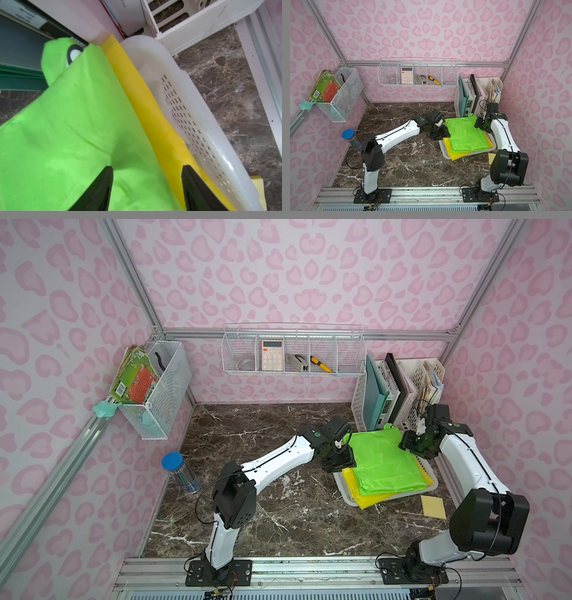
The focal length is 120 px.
How distant is pixel [279, 192] from the green raincoat located at [60, 136] in millimeters?

346

Compared with the green raincoat located at [60, 136], is pixel [227, 57] farther from the camera?

yes

Pixel [27, 79] or pixel [204, 36], farther from camera?

pixel [204, 36]

camera to pixel [78, 7] distance pls
Report lengths in millimeters.

82

Which is the more faraway one, pixel [279, 192] or pixel [65, 50]?

pixel [279, 192]

